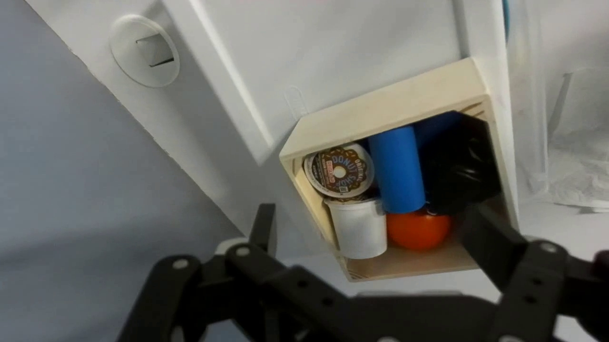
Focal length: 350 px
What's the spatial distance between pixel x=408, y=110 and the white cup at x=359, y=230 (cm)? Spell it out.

nine centimetres

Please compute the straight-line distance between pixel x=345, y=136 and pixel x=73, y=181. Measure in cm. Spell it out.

twenty-nine centimetres

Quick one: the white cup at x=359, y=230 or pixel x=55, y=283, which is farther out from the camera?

pixel x=55, y=283

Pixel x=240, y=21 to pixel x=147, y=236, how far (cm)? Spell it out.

twenty-eight centimetres

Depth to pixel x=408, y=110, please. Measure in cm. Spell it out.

twenty centimetres

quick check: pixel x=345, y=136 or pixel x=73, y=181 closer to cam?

pixel x=345, y=136

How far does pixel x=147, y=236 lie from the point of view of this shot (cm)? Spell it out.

forty centimetres

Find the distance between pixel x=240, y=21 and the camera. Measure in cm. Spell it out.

twenty-four centimetres

